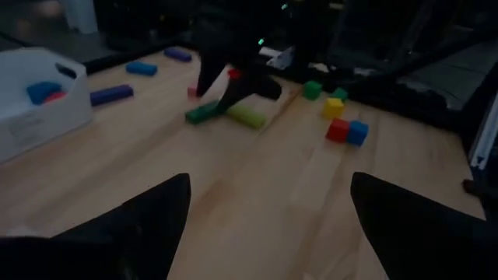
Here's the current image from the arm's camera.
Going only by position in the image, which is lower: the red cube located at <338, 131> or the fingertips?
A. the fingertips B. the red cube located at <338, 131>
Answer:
A
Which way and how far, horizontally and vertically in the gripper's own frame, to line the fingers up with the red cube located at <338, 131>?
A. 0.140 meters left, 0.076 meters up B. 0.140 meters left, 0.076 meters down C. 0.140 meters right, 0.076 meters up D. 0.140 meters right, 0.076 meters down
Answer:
D
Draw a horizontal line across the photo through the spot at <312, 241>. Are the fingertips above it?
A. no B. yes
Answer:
B
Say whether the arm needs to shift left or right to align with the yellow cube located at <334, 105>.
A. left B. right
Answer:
B
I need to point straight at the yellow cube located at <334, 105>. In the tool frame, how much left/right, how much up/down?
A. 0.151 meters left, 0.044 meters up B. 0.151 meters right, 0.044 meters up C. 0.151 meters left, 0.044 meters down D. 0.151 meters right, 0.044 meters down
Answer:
D
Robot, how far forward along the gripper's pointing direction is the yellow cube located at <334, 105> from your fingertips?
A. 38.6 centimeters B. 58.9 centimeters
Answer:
A
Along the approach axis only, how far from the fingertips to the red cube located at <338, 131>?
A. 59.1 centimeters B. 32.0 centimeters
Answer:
B
